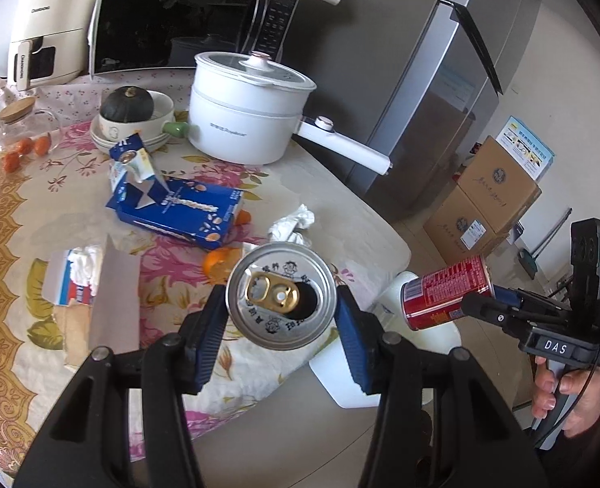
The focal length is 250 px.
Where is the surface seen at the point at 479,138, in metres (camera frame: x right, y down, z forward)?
(0.951, -0.519, 0.966)

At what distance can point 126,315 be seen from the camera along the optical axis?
18.0cm

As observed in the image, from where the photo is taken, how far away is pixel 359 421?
0.501 metres

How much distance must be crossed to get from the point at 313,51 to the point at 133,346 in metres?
0.838

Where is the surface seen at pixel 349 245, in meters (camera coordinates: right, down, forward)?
(0.082, 0.003, 0.408)

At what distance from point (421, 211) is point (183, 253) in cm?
131.5

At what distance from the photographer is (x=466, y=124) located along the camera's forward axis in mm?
716

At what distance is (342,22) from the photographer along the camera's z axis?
1.614ft

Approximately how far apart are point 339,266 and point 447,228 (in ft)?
3.154

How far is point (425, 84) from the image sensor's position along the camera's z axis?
1.358 feet

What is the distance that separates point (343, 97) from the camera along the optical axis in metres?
0.596

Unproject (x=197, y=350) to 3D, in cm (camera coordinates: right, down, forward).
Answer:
(-3.2, 3.5, 7.1)

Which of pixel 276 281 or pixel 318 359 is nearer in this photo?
pixel 276 281

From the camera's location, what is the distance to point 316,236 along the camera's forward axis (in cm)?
39.4

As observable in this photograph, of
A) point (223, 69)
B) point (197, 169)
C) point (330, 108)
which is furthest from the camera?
point (330, 108)

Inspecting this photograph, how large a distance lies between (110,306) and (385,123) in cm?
62.3

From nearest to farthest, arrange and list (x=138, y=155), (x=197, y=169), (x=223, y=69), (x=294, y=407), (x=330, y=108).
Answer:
(x=138, y=155) < (x=223, y=69) < (x=197, y=169) < (x=294, y=407) < (x=330, y=108)

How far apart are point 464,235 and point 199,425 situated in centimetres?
119.2

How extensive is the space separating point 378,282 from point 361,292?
0.149 feet

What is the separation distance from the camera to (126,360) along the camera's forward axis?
0.209 feet

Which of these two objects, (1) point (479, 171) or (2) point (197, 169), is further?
(1) point (479, 171)

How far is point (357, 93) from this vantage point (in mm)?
556
